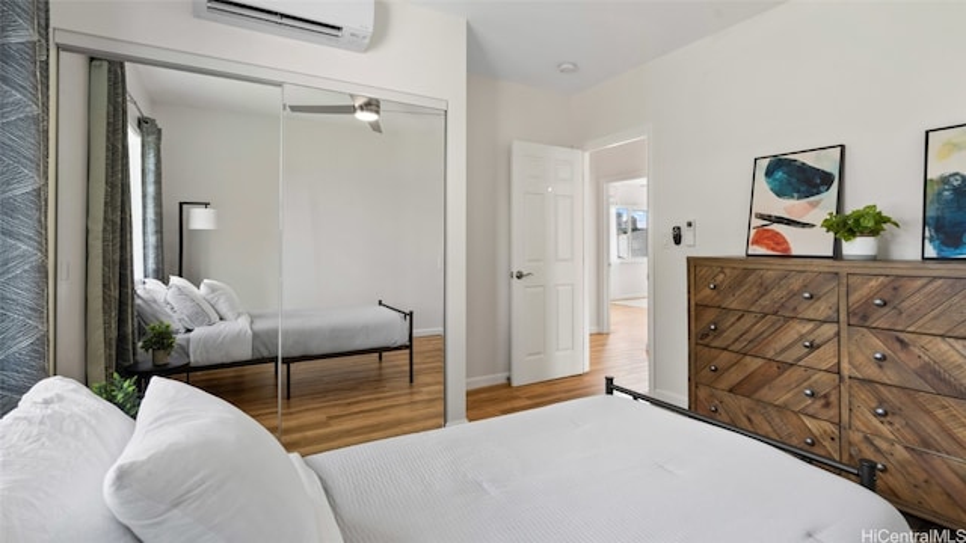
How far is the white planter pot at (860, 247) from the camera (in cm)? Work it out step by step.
Opposite edges: (841, 247), (878, 247)
Physical size ≈ 18.2 cm
Size in the image = 878 − 841 = 37 px
Focal length ≈ 470 px
Depth = focal length × physical size / size in the image = 470 × 18.2 / 37 = 231.2 cm
